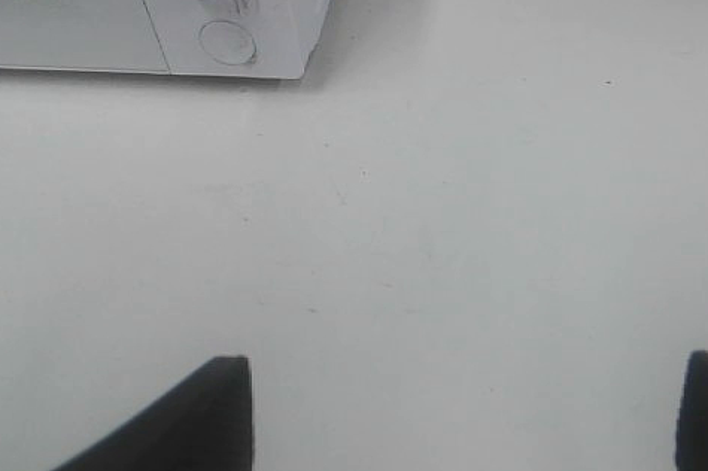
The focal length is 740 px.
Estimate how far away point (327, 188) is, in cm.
47.5
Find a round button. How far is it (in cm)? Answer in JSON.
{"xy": [225, 42], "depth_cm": 49.8}
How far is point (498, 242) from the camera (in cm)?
44.8
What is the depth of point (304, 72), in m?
0.551
